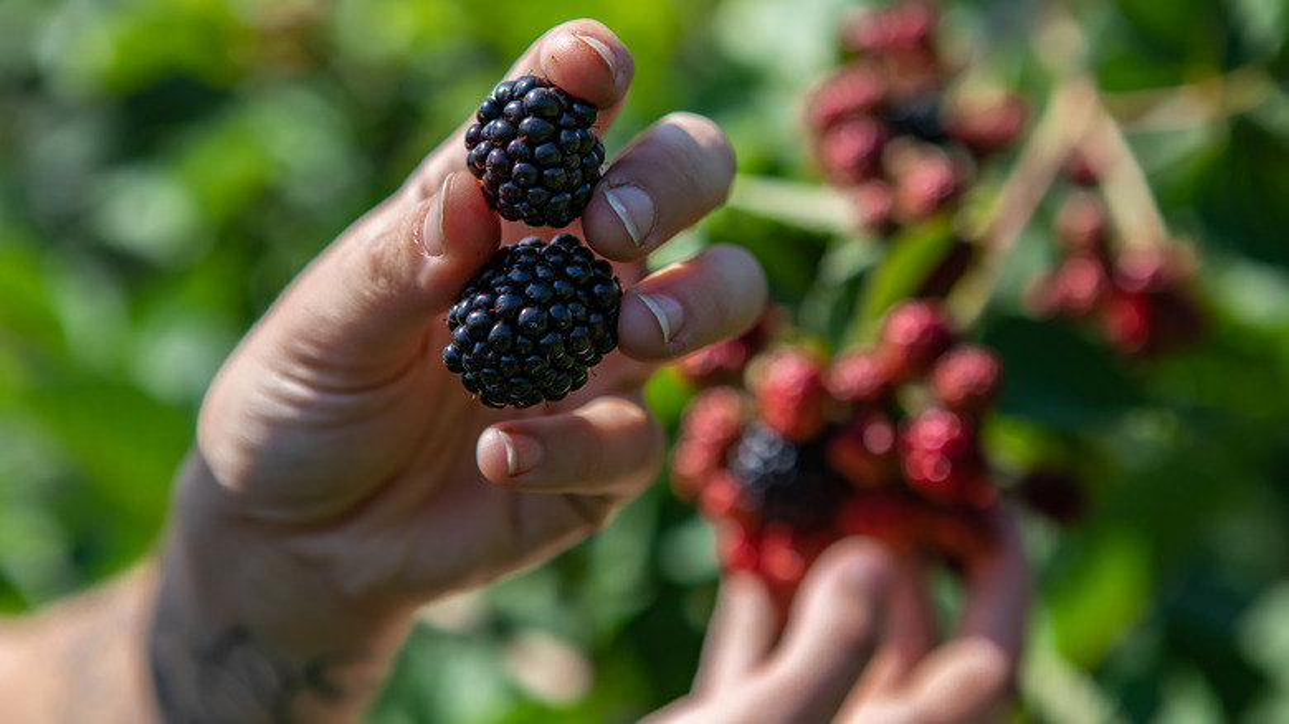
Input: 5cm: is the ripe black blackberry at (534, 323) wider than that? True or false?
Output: false
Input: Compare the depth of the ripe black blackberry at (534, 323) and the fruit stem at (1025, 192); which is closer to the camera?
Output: the ripe black blackberry
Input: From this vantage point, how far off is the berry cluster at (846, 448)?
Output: 27.6cm
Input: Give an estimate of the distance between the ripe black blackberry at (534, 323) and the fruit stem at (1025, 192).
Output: 12.8cm
